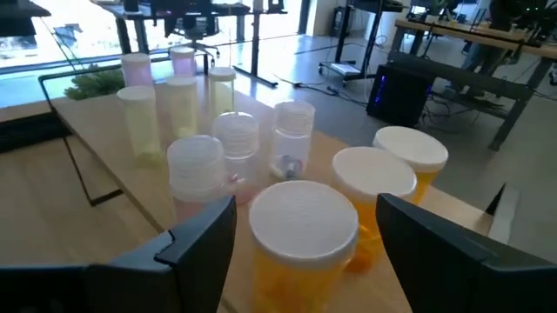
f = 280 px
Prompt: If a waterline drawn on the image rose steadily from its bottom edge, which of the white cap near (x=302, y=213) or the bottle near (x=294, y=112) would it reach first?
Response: the white cap

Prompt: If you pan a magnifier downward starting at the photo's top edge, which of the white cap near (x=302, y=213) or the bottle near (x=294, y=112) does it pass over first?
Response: the bottle

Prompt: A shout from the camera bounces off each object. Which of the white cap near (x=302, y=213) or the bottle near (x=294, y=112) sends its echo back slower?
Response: the bottle

